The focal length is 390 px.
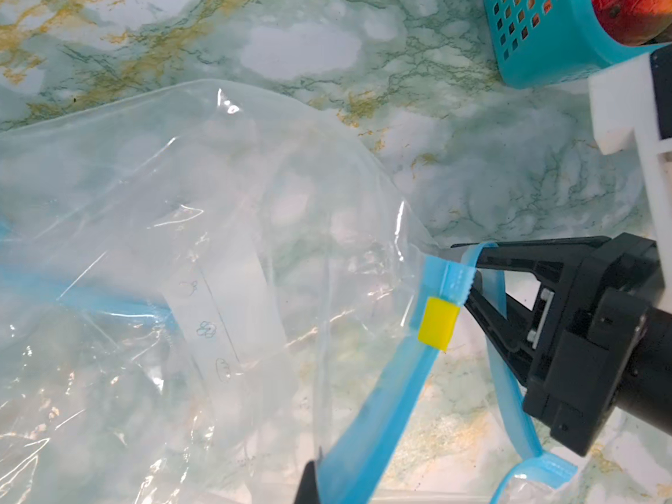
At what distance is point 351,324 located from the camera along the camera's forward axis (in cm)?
26.9

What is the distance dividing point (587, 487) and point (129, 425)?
0.333 m

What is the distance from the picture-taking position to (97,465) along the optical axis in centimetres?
22.6

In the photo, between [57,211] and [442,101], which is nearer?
[57,211]

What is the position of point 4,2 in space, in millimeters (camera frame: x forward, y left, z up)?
(234, 206, 145)

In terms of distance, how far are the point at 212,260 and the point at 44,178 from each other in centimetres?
11.1

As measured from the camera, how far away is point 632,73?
0.148 meters

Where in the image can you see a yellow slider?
[437,323]

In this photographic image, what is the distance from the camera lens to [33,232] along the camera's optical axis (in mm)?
228

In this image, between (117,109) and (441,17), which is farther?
(441,17)

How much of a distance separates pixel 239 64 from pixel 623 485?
0.412 metres

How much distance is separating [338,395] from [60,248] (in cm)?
19.8

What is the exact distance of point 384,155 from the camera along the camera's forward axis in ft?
0.932

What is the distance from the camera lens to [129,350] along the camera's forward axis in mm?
235

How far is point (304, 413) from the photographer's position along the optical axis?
0.845ft

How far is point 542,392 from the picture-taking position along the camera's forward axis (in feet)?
0.547

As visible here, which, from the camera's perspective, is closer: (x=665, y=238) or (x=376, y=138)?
(x=665, y=238)

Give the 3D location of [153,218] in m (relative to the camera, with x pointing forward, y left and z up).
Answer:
(0.245, 0.117, 0.020)
